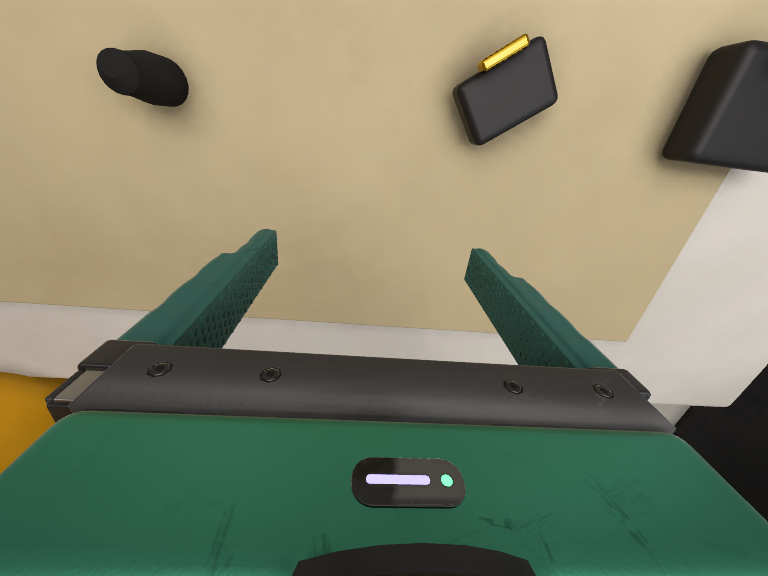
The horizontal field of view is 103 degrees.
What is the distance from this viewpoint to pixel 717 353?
1.945ft

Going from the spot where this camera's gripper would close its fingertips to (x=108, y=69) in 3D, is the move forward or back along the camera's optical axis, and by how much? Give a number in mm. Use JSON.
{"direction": "forward", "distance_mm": 61}

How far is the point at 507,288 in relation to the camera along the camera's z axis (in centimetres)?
15.5

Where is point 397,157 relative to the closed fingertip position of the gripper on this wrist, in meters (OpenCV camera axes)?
(0.023, -0.146, 0.185)

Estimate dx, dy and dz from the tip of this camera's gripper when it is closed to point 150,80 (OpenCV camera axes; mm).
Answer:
(-219, -178, 86)

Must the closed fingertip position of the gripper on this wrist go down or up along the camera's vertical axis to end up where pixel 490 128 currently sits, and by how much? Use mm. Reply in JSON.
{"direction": "up", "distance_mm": 161}

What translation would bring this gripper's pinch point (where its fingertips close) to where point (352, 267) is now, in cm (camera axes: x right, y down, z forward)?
(-4.2, -0.9, 25.4)

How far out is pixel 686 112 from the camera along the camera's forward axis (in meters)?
0.37

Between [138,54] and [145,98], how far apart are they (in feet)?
0.12

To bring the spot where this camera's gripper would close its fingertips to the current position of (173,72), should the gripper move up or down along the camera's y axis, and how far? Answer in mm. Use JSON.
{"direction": "up", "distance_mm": 204}

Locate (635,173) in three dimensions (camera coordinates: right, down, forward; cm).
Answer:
(34.2, -15.6, 41.6)

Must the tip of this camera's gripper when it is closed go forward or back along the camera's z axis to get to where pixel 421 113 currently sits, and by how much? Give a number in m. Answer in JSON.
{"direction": "forward", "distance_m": 0.163}

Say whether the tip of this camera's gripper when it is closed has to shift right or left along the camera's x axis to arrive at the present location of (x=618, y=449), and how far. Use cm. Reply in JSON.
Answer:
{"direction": "right", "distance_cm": 5.3}

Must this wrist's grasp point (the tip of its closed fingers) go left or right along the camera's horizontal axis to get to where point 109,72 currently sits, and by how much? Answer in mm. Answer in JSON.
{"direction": "left", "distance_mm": 236}

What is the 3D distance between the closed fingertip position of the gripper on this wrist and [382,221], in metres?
0.23

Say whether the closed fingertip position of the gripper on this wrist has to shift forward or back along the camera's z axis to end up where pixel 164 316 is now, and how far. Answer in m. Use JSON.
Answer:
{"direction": "back", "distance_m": 0.105}

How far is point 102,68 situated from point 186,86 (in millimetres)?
86

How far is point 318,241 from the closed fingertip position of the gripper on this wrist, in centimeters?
25.3

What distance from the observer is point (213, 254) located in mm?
441
